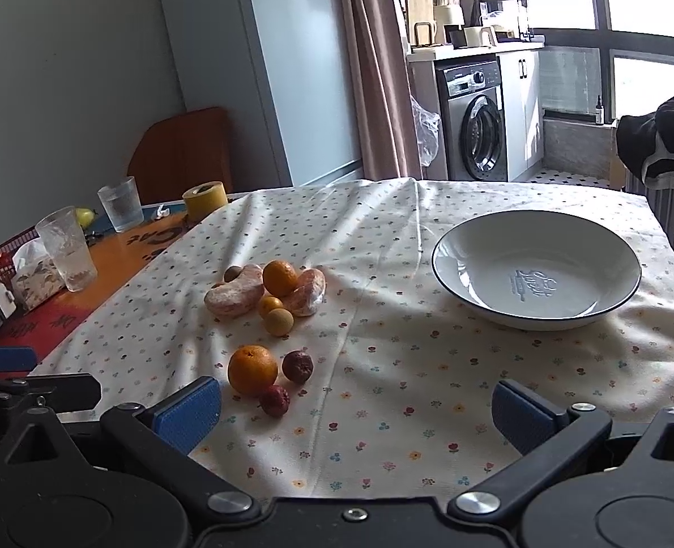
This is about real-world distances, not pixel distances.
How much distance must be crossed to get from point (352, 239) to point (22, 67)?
1.29m

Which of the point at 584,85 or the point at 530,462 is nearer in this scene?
the point at 530,462

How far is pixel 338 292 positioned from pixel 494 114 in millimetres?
1937

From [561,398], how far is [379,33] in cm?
135.5

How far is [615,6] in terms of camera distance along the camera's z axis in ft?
5.94

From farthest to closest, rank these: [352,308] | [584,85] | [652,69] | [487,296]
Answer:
[584,85], [652,69], [352,308], [487,296]

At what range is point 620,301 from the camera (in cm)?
29.3

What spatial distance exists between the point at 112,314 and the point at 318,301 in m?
0.29

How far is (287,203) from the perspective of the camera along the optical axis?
71.8cm

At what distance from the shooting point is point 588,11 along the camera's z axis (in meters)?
1.98

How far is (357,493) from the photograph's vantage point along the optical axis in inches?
9.55

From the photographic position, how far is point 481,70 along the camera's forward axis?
181.9cm

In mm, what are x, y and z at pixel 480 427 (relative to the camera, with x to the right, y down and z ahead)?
(97, 105, 264)

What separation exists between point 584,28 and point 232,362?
292.2 cm

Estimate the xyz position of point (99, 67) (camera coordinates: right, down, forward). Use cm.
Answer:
(-83.2, -71.8, 117.5)

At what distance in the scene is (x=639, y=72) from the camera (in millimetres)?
1958

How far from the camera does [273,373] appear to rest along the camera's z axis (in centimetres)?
33.1

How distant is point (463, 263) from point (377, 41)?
1.16m

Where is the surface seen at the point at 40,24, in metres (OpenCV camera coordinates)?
(-0.994, -0.827, 0.954)

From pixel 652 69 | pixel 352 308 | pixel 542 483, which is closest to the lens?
pixel 542 483

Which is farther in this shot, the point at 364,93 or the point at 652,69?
the point at 652,69

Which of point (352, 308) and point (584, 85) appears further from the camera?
point (584, 85)

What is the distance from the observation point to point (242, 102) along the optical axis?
1.22 m
